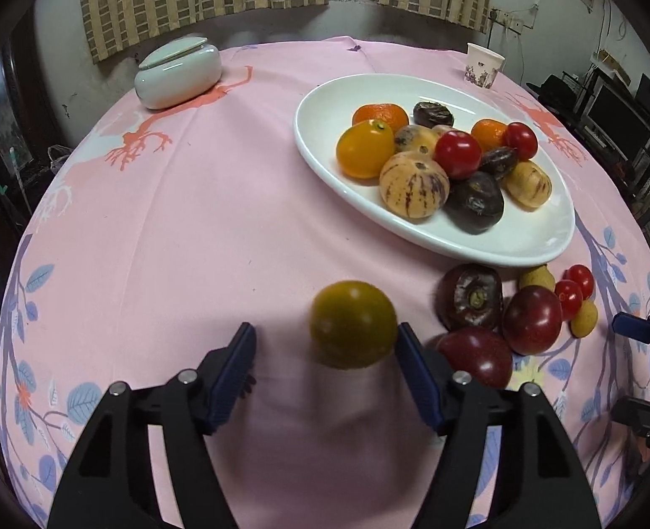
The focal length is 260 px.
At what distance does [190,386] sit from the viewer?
0.068m

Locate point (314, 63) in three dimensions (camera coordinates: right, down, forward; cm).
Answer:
(-1.7, -31.3, 31.2)

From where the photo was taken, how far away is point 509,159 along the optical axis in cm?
14.4

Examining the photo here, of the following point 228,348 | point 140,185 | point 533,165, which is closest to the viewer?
point 228,348

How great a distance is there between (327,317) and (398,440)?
0.237 ft

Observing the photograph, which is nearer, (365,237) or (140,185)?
(365,237)

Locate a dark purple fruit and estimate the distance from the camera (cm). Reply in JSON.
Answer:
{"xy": [471, 297], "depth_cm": 11.9}

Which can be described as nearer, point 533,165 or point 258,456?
point 258,456

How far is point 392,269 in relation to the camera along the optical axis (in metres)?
0.146

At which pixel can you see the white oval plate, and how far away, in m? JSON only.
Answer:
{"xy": [513, 249], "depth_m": 0.145}

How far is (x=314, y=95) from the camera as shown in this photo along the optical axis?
192 mm

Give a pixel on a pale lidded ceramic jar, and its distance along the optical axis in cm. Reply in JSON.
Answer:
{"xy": [177, 72], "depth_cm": 22.5}

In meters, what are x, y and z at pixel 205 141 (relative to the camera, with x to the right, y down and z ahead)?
(-0.113, -0.116, 0.205)

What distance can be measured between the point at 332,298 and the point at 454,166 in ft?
0.354

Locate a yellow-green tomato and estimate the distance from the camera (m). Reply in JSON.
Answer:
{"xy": [353, 325], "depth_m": 0.098}

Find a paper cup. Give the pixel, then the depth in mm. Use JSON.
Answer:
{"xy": [484, 71], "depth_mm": 285}

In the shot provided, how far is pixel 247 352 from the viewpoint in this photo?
102 mm

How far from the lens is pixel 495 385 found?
87mm

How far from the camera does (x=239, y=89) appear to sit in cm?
26.6

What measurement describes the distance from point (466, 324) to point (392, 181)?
0.284 feet

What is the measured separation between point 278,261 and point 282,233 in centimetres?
2.0

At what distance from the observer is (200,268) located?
142 millimetres
